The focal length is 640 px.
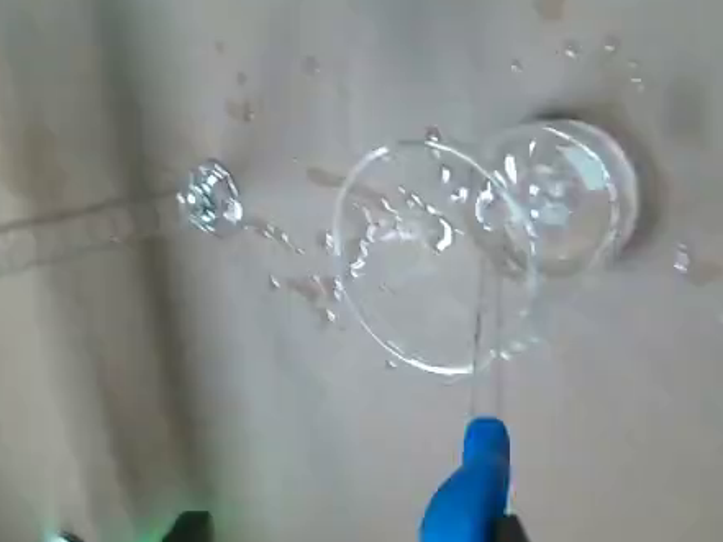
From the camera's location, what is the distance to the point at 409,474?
17.73 inches

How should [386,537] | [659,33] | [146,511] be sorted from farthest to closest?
[146,511] → [386,537] → [659,33]

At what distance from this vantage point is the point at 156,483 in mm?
719

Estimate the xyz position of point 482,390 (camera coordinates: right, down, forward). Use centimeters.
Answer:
(7.5, 7.5, 38.9)

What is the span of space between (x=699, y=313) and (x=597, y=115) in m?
0.106

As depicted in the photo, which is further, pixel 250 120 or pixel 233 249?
pixel 233 249

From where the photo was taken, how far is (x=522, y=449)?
0.381m

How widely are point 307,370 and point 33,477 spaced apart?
730 mm

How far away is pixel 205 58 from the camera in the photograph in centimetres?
46.8

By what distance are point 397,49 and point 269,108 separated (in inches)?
4.49

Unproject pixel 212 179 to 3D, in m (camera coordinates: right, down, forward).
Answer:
(-0.115, -0.070, 0.499)

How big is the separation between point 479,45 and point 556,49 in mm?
42

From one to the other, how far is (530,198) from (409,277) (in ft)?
0.337

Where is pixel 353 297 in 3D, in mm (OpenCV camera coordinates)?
(-5, 18, 438)

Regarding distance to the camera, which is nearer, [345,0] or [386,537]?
[345,0]

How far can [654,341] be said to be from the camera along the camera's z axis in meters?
0.312

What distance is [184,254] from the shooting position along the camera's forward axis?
1.818 feet

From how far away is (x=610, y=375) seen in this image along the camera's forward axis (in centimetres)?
33.1

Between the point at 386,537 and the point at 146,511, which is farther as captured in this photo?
the point at 146,511

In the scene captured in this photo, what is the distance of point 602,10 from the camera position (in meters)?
0.289

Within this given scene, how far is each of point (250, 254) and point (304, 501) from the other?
22.2 cm

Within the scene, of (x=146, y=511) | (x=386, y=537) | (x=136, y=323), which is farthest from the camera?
(x=146, y=511)

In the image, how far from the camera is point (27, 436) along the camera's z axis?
0.952 m
